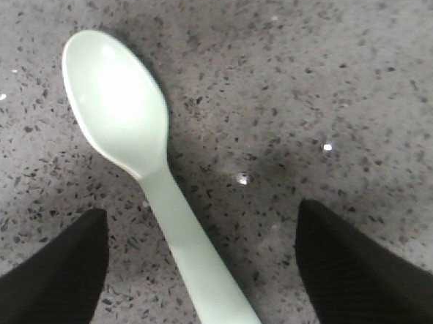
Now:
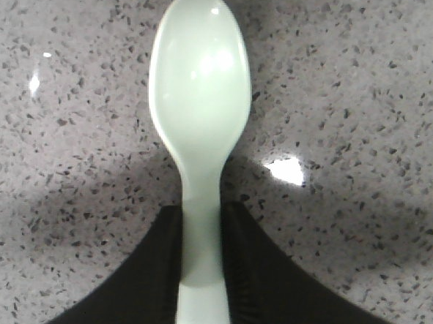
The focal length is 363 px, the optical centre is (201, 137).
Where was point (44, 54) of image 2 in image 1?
[11, 70]
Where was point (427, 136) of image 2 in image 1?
[342, 128]
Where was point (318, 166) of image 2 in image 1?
[255, 157]
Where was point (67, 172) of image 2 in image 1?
[34, 174]
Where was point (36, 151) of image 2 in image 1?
[4, 156]
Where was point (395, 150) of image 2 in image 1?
[316, 141]
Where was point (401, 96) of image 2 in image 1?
[317, 96]
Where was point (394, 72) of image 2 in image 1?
[310, 76]
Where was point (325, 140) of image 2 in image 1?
[259, 135]
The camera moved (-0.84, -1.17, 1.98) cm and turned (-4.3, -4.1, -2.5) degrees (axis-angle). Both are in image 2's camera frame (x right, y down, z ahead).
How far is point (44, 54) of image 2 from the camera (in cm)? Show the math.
In image 1: (11, 70)
Lens distortion: small
Corrected for the turn = (11, 70) rotated by (4.3, 4.1, 2.5) degrees = (44, 37)
Disparity in y = 37 - 54 = -17 px
Pixels from centre = 37 - 137 = -100 px
Depth = (focal length * move down - pixels from centre * move ahead) / disparity = (363 * (-1.17) - (-100) * 1.98) / (-17) = (-424.71 - (-198)) / (-17) = -226.71 / (-17) = 13.3 cm
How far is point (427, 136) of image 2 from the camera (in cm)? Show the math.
In image 1: (342, 128)
Lens distortion: small
Corrected for the turn = (342, 128) rotated by (4.3, 4.1, 2.5) degrees = (374, 107)
Disparity in x = 374 - 427 = -53 px
Pixels from centre = 374 - 201 = 173 px
Depth = (focal length * move right - pixels from centre * move ahead) / disparity = (363 * (-0.84) - 173 * 1.98) / (-53) = (-304.92 - 342.54) / (-53) = -647.46 / (-53) = 12.2 cm
